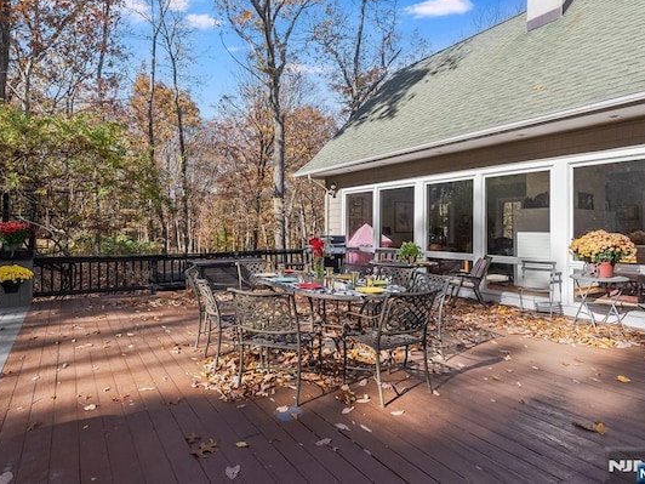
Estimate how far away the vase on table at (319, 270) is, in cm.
427.7
